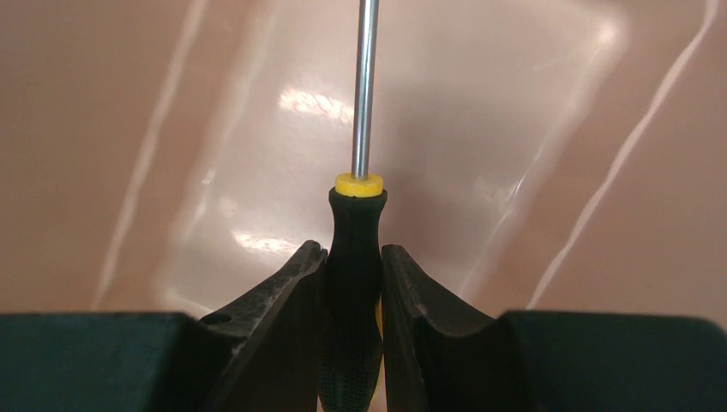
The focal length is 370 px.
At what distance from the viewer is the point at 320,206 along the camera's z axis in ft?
0.622

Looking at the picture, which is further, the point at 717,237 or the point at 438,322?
the point at 717,237

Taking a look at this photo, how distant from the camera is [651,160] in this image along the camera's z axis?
14.6cm

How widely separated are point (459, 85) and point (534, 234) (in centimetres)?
8.1

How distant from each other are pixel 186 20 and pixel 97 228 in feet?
0.292

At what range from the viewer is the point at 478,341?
0.039 meters

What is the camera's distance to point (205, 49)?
0.499 ft

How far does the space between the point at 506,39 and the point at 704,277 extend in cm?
12.1

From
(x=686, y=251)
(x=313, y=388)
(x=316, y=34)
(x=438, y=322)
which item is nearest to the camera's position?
(x=438, y=322)

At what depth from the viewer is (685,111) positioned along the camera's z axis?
0.142 metres

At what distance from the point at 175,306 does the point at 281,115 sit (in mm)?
119

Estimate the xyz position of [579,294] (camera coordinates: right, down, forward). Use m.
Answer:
(0.090, 0.037, 0.151)

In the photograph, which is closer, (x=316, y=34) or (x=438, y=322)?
(x=438, y=322)

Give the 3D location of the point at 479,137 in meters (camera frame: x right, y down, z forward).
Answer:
(0.058, -0.032, 0.179)

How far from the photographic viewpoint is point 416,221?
0.630ft

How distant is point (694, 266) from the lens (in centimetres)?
12.0

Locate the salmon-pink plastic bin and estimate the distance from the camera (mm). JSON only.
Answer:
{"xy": [557, 129], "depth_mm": 178}

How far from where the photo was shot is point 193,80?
153mm
